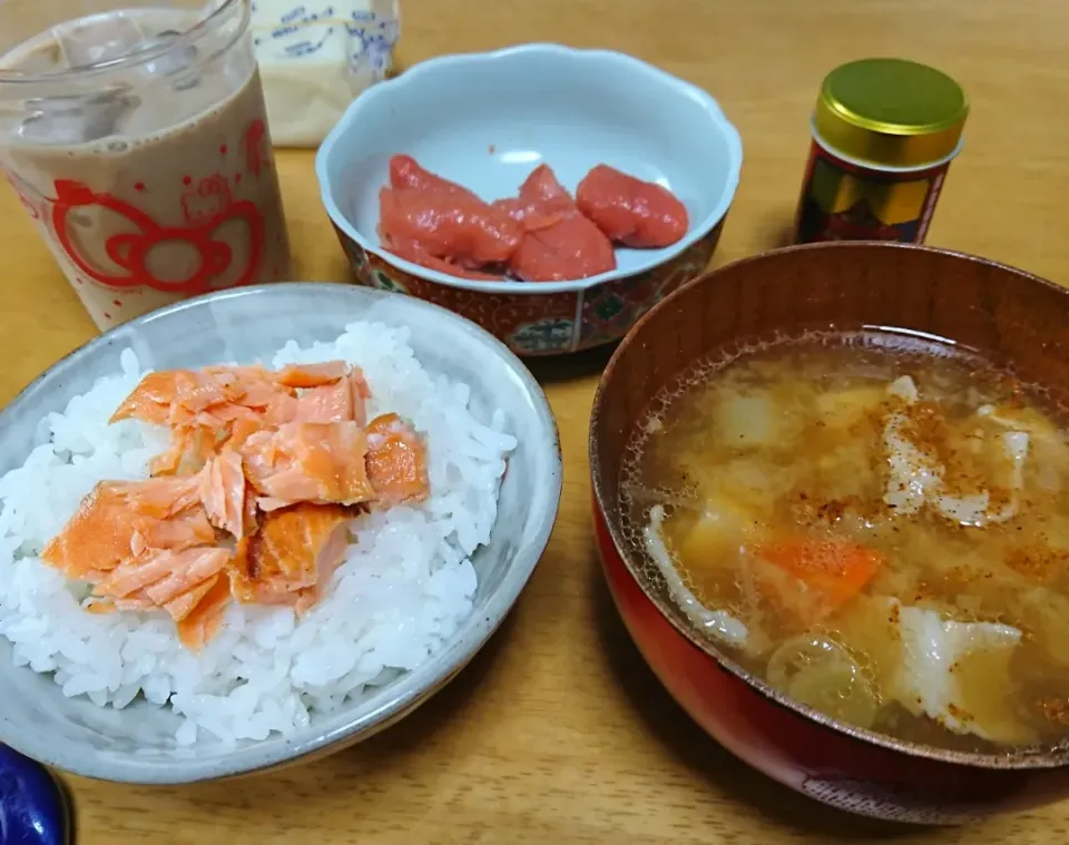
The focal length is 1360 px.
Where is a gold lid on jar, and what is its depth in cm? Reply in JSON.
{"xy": [891, 113], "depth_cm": 35.4}
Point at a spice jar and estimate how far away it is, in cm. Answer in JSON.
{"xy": [879, 150], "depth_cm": 35.3}
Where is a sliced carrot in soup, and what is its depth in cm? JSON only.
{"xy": [814, 575], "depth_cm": 30.0}
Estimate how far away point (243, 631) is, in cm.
30.4
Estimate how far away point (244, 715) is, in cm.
29.2
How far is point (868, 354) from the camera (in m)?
0.34
